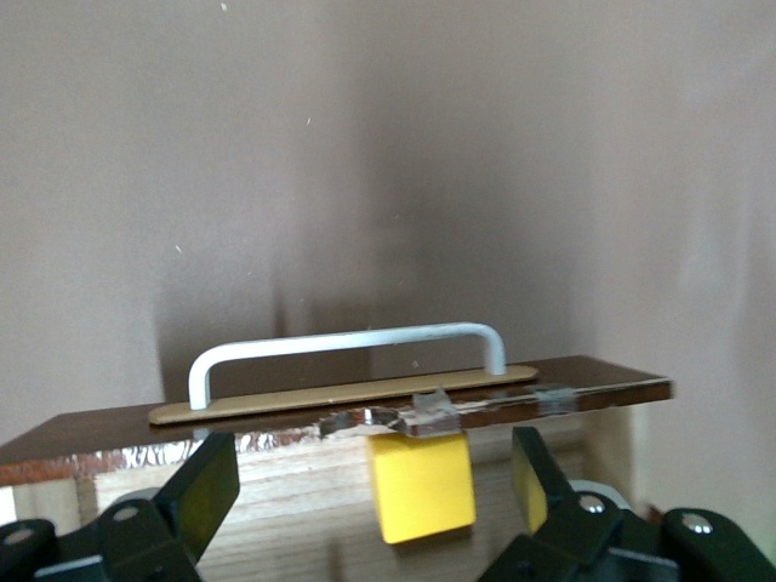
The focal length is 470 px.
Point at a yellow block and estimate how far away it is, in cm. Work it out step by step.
Position in the image: (421, 486)
Edge pixels: (372, 491), (472, 478)
Size in the image = sqrt((472 - 372)**2 + (491 - 478)**2) = 101 px
True size ~ 5.3 cm
Depth = focal length * true size / size in the image = 470 * 5.3 / 101 = 24.7 cm
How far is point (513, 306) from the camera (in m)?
0.432
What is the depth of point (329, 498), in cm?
26.6
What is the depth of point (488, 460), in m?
0.282
